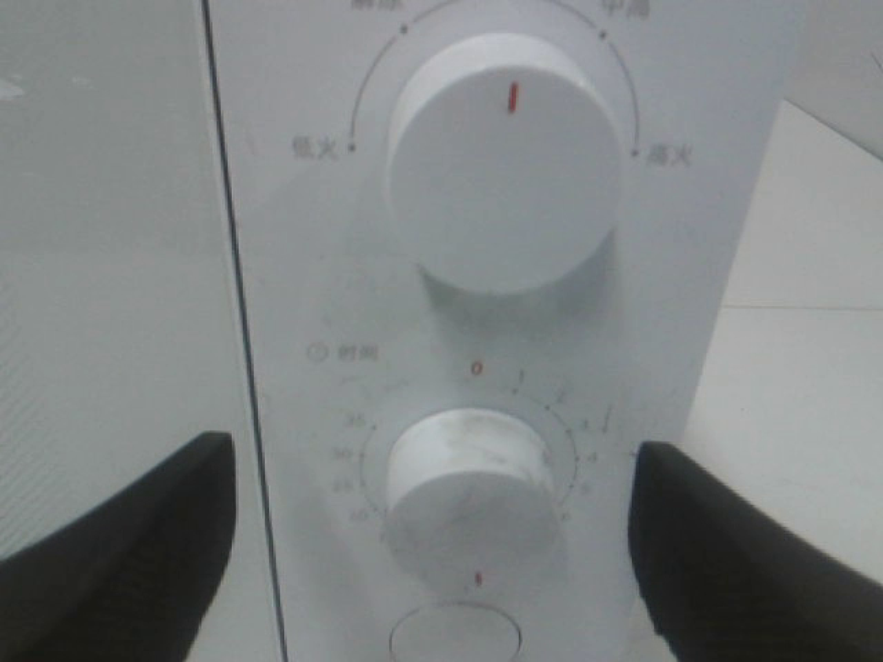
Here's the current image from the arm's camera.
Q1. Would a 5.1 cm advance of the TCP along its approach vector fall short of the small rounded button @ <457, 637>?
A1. no

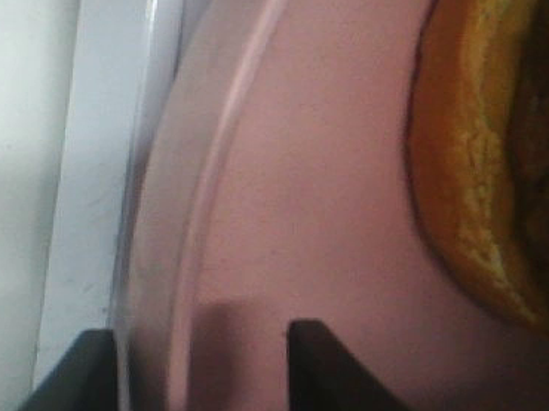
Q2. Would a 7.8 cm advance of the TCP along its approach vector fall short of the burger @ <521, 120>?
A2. no

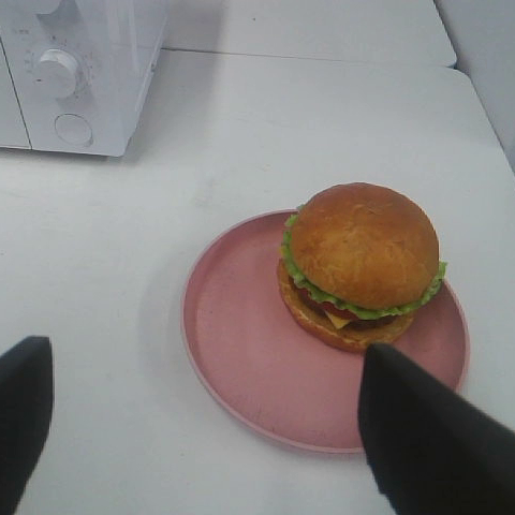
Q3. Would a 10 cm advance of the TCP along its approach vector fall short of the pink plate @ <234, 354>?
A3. yes

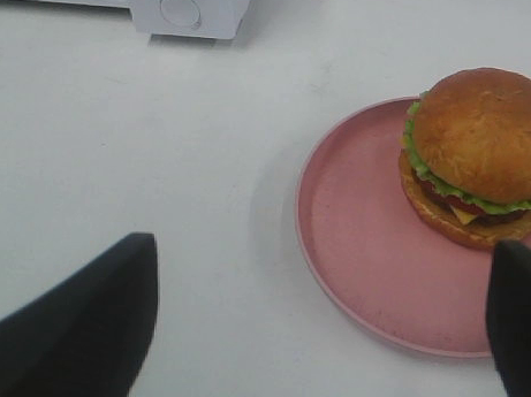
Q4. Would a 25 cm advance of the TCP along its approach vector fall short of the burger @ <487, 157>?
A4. no

